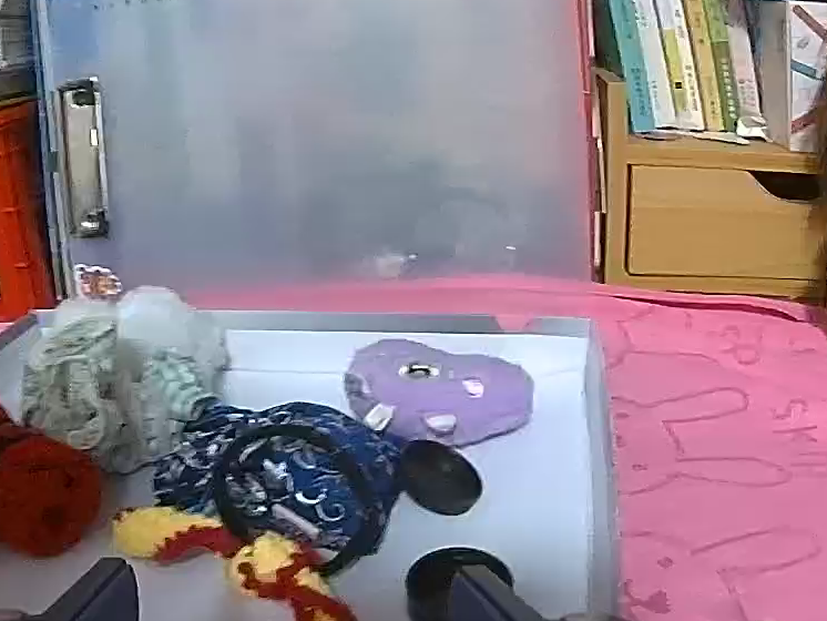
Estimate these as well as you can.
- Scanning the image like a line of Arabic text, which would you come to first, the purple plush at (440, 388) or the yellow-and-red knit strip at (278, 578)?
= the purple plush
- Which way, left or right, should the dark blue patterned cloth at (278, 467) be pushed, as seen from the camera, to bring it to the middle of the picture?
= right
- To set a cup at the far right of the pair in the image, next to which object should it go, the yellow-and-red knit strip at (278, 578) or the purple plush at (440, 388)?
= the purple plush
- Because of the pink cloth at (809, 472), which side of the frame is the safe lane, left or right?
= left
